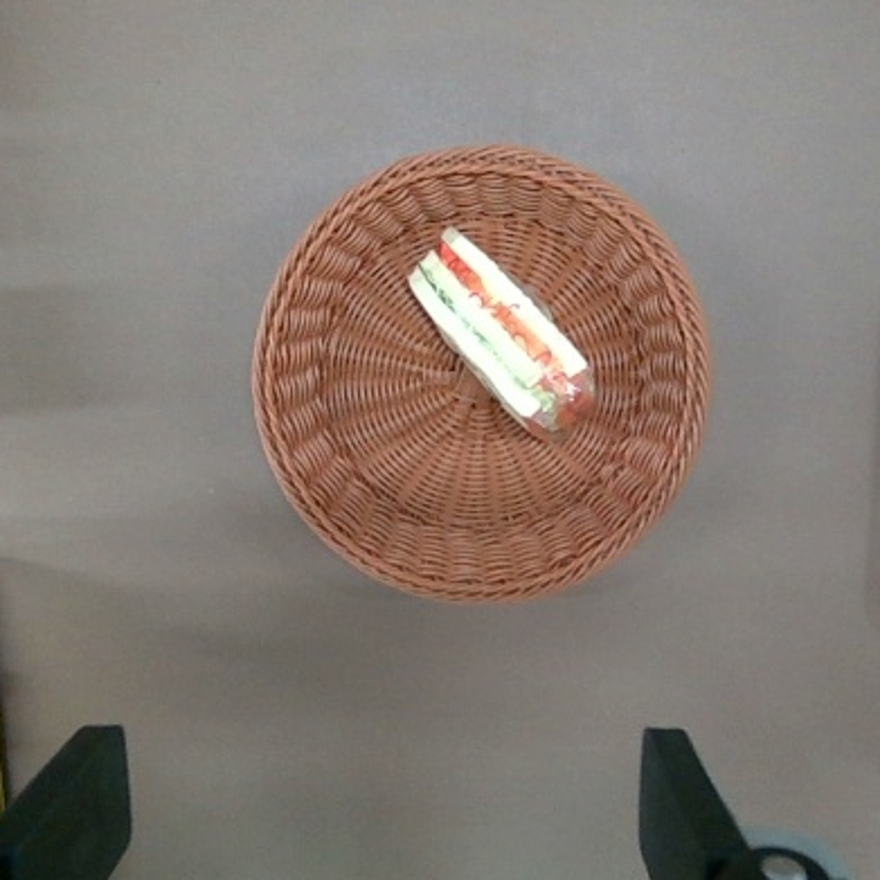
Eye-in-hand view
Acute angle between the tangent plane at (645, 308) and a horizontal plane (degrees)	60
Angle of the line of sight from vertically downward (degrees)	9
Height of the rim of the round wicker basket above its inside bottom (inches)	1.8
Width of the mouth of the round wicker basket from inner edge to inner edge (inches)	10.8
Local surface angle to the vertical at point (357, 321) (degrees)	87
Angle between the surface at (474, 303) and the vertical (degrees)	47
